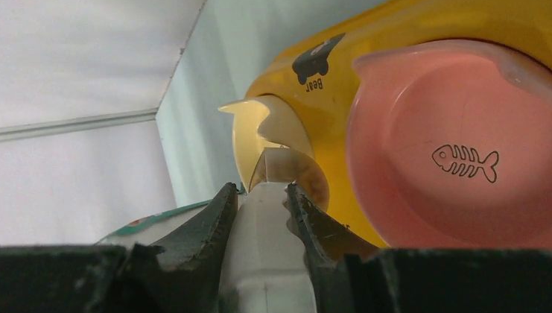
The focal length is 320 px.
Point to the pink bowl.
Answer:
(459, 144)

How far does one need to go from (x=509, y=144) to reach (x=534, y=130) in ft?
0.041

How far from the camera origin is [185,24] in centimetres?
57.3

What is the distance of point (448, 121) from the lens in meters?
0.189

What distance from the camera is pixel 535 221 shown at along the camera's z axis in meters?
0.154

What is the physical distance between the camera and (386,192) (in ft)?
0.726

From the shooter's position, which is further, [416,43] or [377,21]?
[377,21]

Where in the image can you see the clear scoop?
(273, 263)

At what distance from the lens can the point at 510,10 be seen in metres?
0.136

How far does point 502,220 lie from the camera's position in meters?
0.171

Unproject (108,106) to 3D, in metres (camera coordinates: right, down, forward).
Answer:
(-0.461, -0.138, 0.856)

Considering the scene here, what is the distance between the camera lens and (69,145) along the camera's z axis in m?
0.875

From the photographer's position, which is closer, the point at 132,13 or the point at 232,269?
the point at 232,269

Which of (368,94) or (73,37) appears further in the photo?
(73,37)

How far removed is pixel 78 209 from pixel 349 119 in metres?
0.885

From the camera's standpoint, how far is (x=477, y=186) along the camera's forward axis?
0.183m

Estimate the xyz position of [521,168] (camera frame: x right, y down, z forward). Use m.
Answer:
(0.122, 0.006, 0.164)

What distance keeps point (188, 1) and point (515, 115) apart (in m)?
0.497

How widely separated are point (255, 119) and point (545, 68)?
0.802ft
